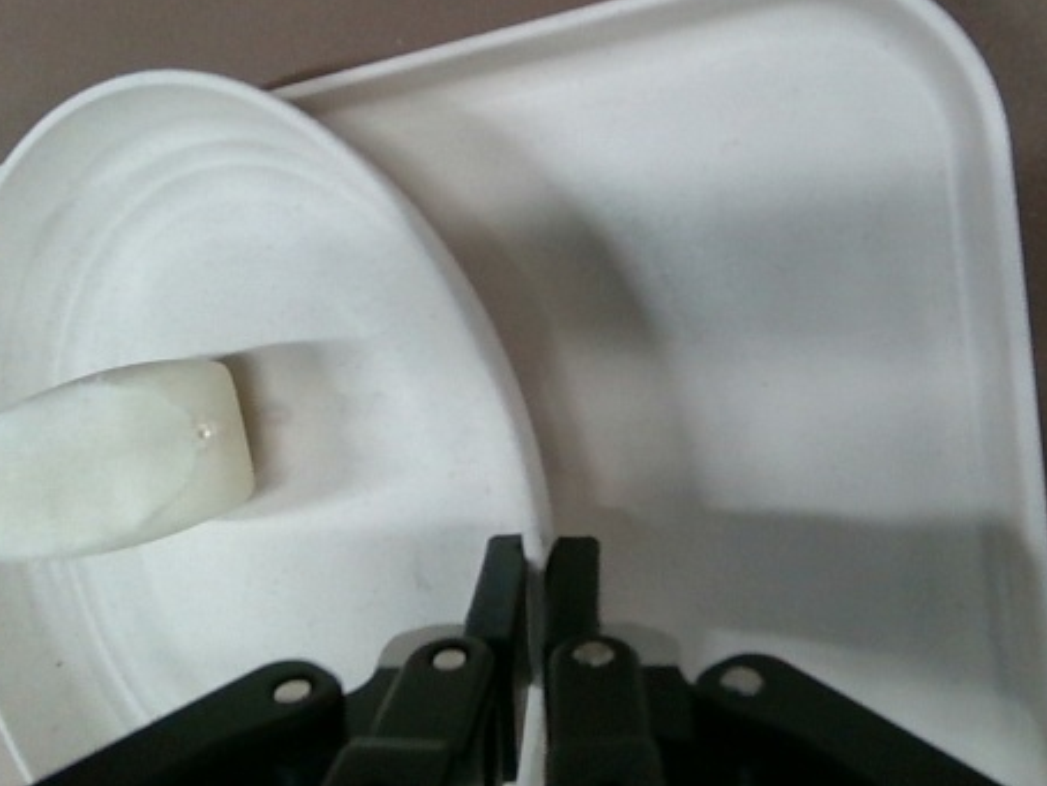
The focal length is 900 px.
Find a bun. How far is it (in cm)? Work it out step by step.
Pixel: (100, 457)
Endpoints: (79, 380), (124, 547)
Apparent size = sqrt((124 - 79)^2 + (547 - 380)^2) = 173 px
Physical size ≈ 3.5 cm
Distance from the camera = focal length * physical size / apparent size = 900 * 3.5 / 173 = 18.2 cm
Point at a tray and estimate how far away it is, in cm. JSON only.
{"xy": [806, 284], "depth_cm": 15.4}
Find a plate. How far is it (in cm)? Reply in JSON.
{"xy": [157, 224], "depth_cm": 21.7}
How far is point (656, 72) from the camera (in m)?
0.164
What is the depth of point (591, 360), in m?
0.174
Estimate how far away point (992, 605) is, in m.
0.143
